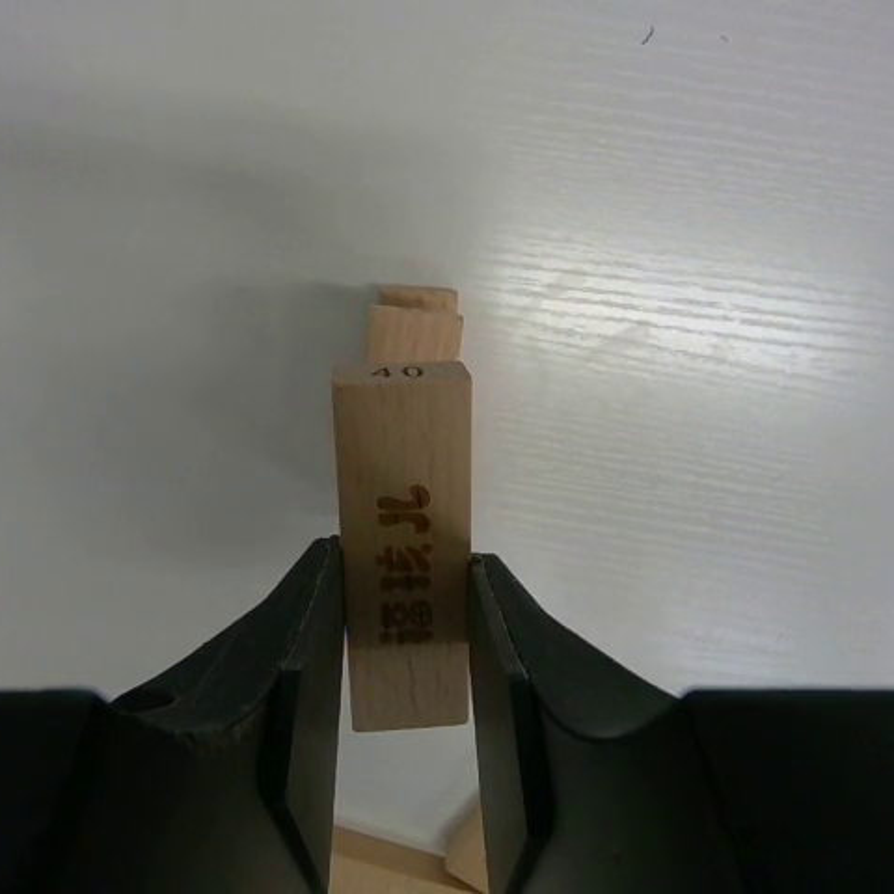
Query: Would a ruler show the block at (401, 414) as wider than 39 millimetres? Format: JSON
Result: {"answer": false}
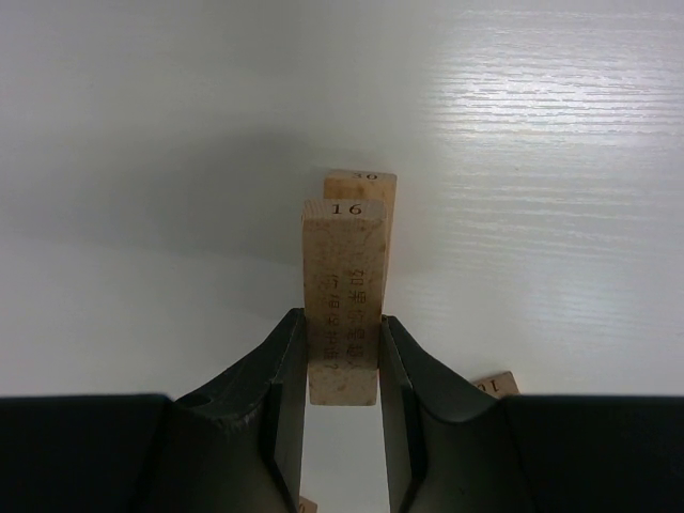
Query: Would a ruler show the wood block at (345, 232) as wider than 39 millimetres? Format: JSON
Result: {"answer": false}
